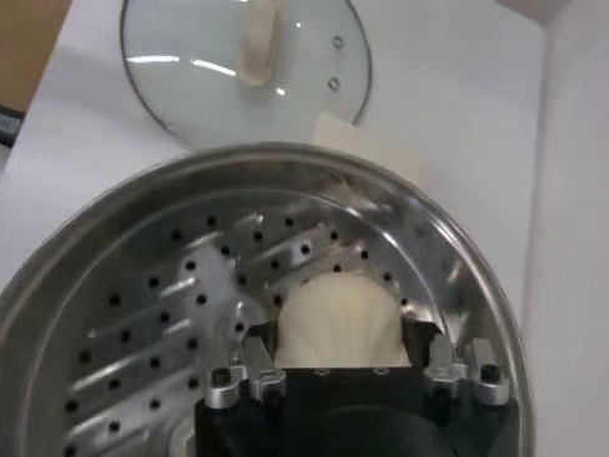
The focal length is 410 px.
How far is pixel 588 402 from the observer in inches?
16.03

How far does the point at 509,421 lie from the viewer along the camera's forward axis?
137 millimetres

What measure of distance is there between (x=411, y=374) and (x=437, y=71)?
19.16 inches

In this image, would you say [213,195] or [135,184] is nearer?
[135,184]

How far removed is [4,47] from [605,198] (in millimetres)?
1342

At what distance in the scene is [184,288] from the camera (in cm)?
27.1

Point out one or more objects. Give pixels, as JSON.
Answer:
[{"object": "bun", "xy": [341, 327]}]

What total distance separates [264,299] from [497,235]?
364 mm

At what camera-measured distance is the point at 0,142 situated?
96.9 centimetres

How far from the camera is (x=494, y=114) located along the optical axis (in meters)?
0.550

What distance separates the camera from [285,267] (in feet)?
0.950

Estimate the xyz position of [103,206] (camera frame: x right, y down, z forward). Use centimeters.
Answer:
(-10.3, -1.1, 21.4)

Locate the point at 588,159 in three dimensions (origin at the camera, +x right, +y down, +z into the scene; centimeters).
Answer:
(35.2, -8.6, 48.9)

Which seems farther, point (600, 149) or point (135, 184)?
point (600, 149)

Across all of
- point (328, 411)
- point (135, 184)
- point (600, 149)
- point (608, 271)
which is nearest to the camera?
point (328, 411)

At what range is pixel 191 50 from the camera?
0.468m

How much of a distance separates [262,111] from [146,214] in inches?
9.95

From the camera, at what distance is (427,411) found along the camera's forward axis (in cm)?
13.9
